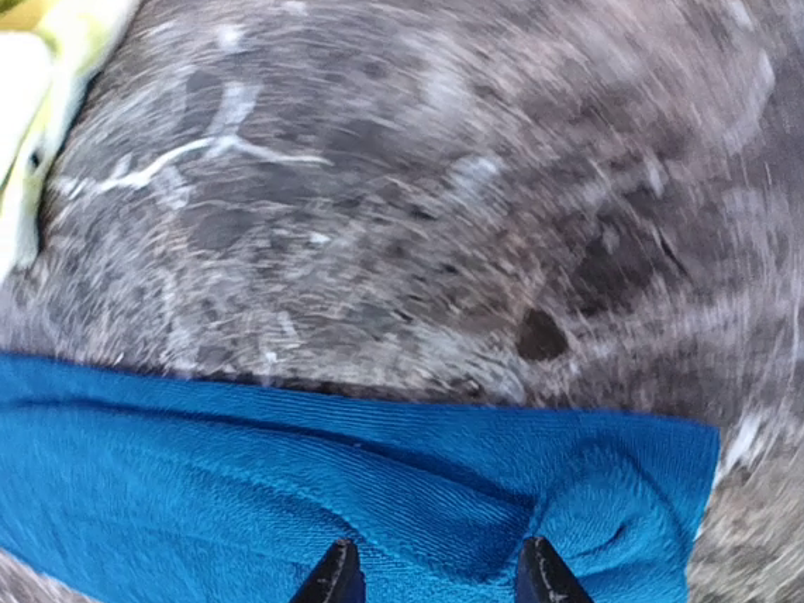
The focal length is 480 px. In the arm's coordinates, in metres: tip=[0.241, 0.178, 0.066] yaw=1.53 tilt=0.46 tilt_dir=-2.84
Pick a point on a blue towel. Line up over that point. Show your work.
Blue towel: at (186, 503)
Spot straight below the gripper: (466, 483)
Offset right in the picture ≈ -0.103 m
Offset up in the picture ≈ -0.018 m
Picture right, in the arm's axes = (cos(yaw), sin(yaw)) = (cos(1.53), sin(1.53)) = (0.041, 0.999)
Picture up, in the arm's axes = (-sin(yaw), cos(yaw)) = (-0.999, 0.041)
Move = offset right × picture right + offset up × picture up = -0.103 × (0.041, 0.999) + (-0.018) × (-0.999, 0.041) = (0.014, -0.104) m
Goal = tip + move = (0.241, 0.178) + (0.014, -0.104) = (0.255, 0.074) m
Length of the move = √(0.014² + (-0.104)²) = 0.105 m
Lined up before moving (within 0.02 m)? 0.105 ≥ 0.02, so no
